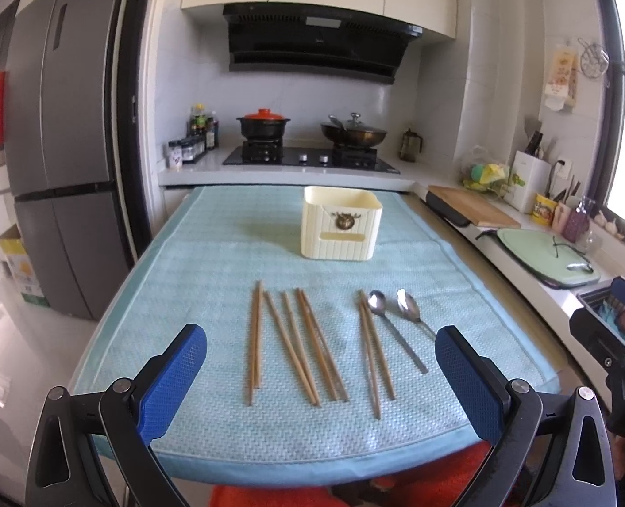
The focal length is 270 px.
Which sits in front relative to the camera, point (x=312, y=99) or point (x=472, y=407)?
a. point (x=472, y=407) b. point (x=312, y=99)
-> a. point (x=472, y=407)
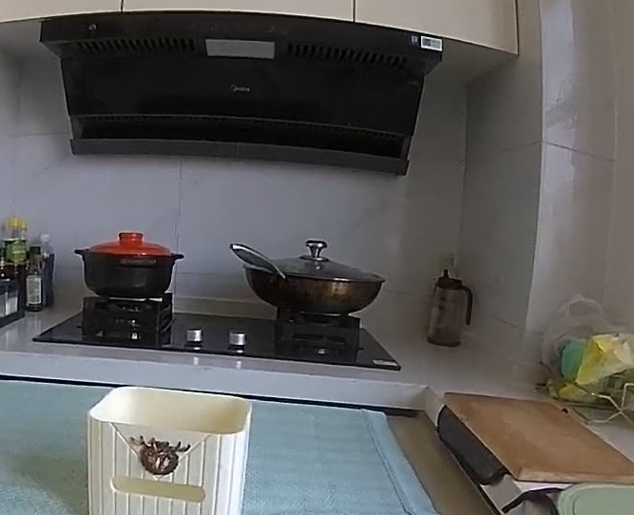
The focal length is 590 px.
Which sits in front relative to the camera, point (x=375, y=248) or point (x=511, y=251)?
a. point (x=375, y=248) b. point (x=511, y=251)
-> b. point (x=511, y=251)
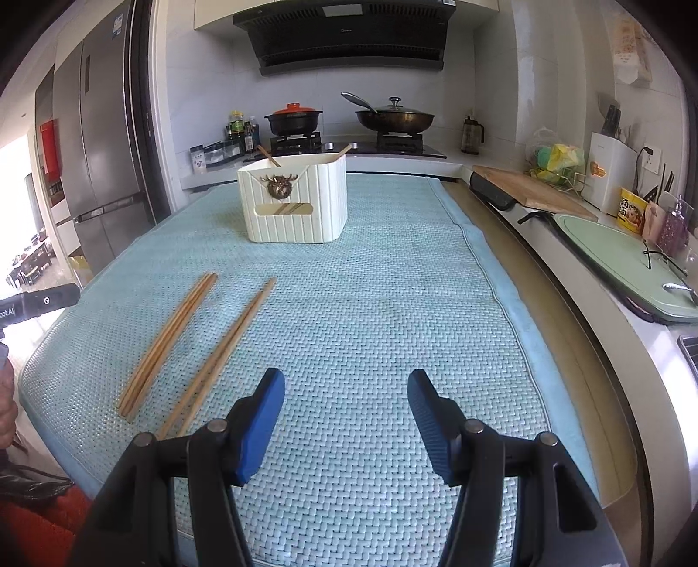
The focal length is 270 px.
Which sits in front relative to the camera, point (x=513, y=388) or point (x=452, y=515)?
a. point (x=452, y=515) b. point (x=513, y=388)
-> a. point (x=452, y=515)
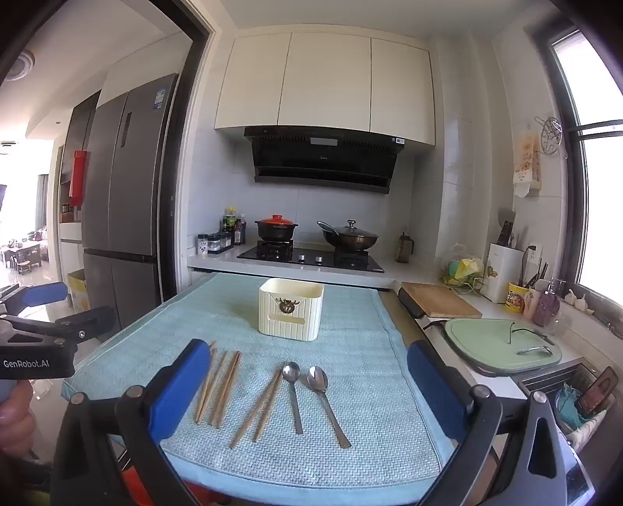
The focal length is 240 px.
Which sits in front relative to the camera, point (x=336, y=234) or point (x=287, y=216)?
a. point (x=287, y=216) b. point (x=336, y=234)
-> b. point (x=336, y=234)
